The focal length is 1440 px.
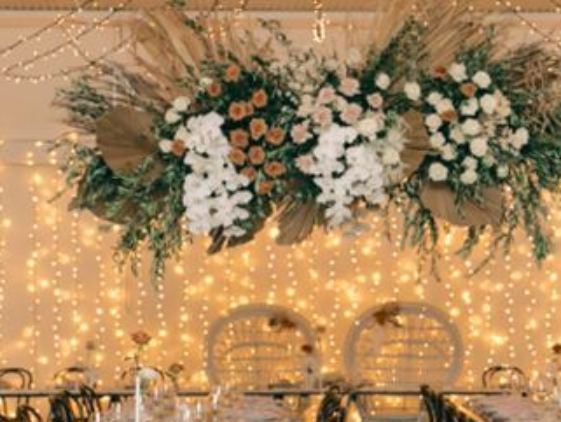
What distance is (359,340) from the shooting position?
48.4 feet

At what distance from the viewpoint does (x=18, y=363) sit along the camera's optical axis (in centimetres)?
1523

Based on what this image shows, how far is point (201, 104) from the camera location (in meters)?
4.58

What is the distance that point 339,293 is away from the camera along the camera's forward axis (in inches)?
590

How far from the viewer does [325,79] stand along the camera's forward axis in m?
4.65

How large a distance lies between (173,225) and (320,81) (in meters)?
0.66

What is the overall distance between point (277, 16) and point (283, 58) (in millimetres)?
10187

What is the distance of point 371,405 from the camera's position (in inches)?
543

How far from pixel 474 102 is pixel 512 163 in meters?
0.25

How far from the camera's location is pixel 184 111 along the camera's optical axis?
4542mm

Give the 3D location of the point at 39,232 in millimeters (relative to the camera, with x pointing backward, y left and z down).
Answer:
(-15356, 2529, 230)

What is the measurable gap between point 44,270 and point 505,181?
11.2 meters

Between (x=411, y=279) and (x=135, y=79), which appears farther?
(x=411, y=279)

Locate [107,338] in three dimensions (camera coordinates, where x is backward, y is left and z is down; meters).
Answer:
(-15.17, 1.81, 1.34)

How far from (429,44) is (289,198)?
0.67 meters

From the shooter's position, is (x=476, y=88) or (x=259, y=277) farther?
(x=259, y=277)

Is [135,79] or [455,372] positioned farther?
[455,372]

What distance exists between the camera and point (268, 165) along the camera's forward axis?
15.0ft

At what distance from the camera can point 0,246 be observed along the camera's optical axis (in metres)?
15.4

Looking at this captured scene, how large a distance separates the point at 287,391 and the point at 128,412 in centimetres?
342

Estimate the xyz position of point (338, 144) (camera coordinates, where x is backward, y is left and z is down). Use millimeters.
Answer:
(-4474, -179, -204)
